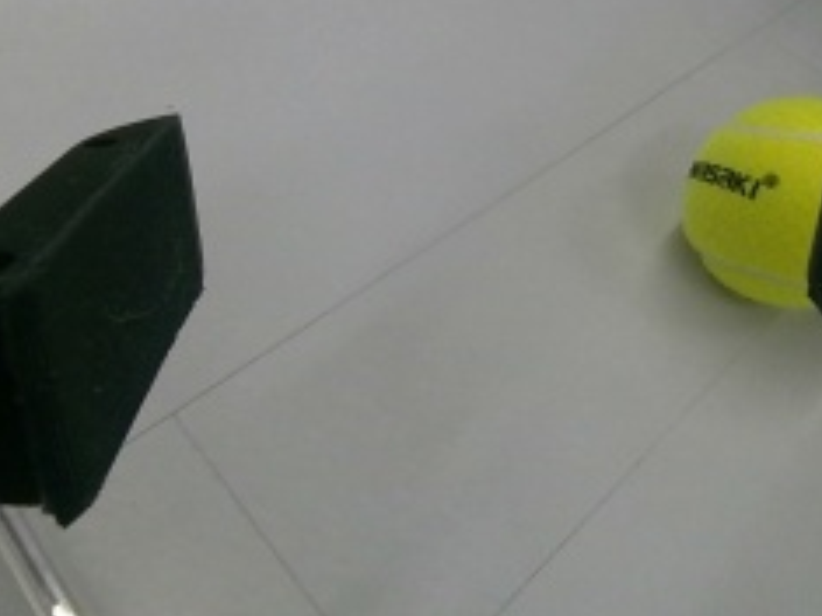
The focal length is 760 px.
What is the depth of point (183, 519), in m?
0.18
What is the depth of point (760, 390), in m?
0.24
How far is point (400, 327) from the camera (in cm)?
22.8
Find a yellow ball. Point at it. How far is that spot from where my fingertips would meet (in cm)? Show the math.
Where the fingertips would meet: at (491, 191), depth ≈ 10.8 cm
Yellow ball: at (764, 204), depth ≈ 21.8 cm
Ahead = object depth - fingertip depth = 21.8 - 10.8 = 11.0 cm
Right of the fingertips ≈ 8.3 cm
Down from the fingertips ≈ -0.1 cm
Straight-line distance = √(ahead² + right² + down²) = √(11.0² + 8.3² + (-0.1)²) = 13.8 cm
